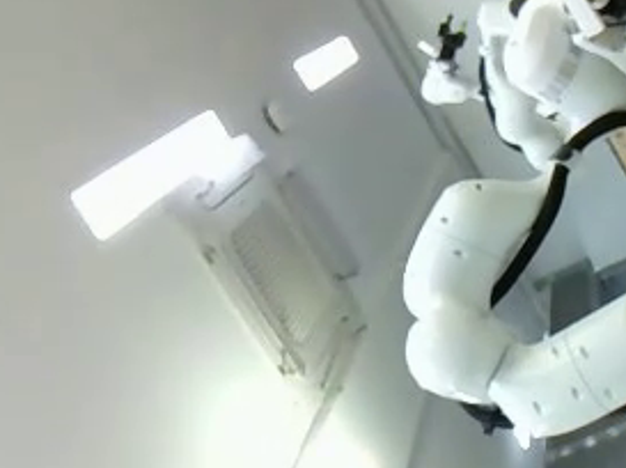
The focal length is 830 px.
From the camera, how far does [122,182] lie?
108.48 inches

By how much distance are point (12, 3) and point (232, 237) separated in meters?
1.183

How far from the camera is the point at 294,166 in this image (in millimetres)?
3865

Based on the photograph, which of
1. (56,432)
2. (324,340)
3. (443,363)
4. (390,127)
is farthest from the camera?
(390,127)

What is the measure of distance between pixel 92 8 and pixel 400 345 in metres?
1.999

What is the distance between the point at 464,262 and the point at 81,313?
1578 millimetres

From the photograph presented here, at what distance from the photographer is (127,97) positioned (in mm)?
3021

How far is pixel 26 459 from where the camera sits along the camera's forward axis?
1.917m

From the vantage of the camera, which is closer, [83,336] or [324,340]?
[83,336]

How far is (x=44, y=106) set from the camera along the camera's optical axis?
2.602 m

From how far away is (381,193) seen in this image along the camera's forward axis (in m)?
4.625

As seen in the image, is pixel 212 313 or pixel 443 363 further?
pixel 212 313

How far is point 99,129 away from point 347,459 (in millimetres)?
1465

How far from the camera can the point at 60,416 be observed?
2.078m

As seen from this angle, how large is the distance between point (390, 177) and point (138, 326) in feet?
8.767

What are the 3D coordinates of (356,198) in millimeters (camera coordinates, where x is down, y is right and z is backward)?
(-184, 221, -4317)

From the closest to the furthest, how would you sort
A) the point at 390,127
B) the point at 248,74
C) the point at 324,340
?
the point at 324,340 → the point at 248,74 → the point at 390,127

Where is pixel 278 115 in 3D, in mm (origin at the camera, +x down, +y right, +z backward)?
(-566, -174, -4006)

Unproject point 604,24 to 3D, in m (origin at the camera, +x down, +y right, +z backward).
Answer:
(-0.256, 0.338, -0.933)

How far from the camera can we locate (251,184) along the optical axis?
3429 millimetres

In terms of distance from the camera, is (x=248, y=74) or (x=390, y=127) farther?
(x=390, y=127)

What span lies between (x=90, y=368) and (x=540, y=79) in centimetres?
161.0

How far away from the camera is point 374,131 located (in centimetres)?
503.1
